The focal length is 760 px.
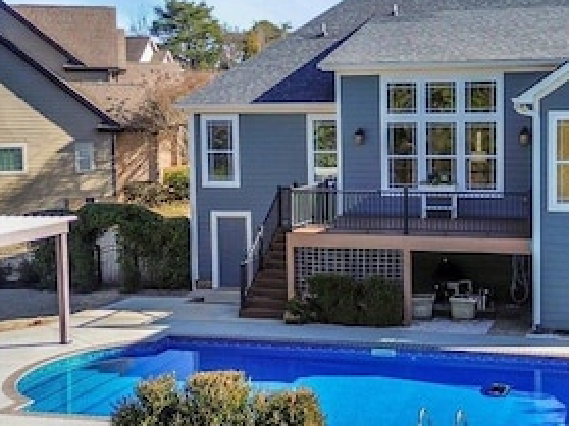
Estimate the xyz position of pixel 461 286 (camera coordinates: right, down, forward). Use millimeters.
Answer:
(3855, 1602, 16182)

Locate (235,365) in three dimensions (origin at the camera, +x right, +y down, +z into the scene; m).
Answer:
(-0.84, 2.79, 14.35)

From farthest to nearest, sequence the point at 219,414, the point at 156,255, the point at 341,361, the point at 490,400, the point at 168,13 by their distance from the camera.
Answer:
the point at 168,13
the point at 156,255
the point at 341,361
the point at 490,400
the point at 219,414

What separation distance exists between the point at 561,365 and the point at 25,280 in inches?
563

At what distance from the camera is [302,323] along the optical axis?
623 inches

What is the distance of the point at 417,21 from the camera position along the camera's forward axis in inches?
741

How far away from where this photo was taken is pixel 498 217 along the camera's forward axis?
53.5 ft

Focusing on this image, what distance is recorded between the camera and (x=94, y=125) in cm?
2825

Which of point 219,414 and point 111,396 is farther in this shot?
point 111,396

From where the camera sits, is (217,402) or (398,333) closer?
(217,402)

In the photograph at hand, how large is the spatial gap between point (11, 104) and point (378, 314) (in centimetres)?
1759

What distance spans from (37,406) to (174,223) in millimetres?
8031

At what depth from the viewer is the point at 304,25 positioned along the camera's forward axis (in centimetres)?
2151

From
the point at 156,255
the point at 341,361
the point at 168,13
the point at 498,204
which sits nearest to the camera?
the point at 341,361

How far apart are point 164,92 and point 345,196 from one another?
1544 centimetres

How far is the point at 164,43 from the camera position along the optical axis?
2382 inches

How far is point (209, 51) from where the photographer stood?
60.3 m

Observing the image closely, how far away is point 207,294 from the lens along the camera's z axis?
755 inches

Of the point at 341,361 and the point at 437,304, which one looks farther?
the point at 437,304

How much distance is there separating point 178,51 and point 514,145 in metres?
47.1

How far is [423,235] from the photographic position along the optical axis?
14.9m

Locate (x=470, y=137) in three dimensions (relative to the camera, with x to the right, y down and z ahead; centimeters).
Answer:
(412, -167, 1640)

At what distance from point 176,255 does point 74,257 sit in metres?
2.61
